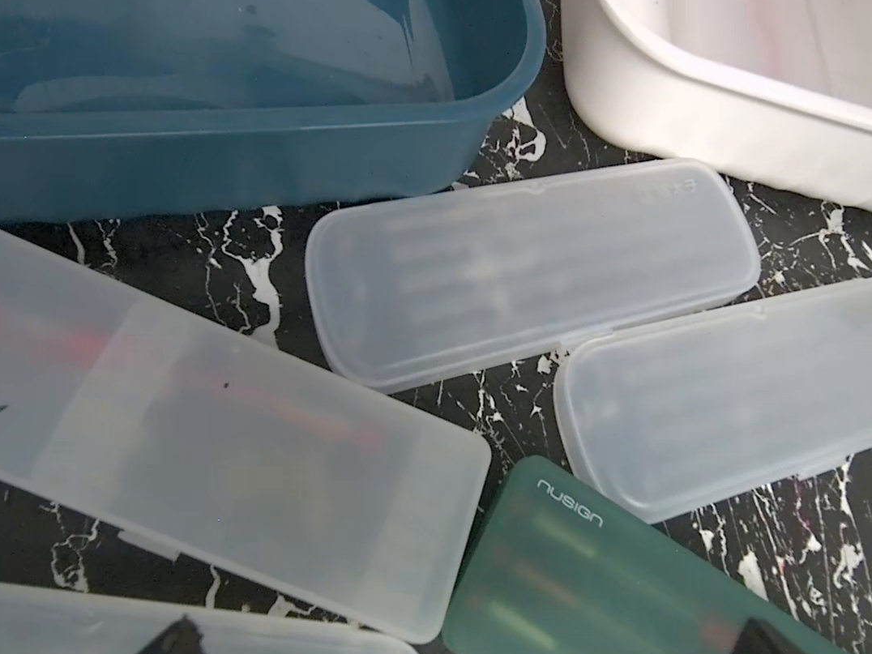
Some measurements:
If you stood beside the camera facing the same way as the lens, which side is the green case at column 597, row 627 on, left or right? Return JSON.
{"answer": "right"}
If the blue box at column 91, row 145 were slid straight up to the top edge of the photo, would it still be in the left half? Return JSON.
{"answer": "yes"}
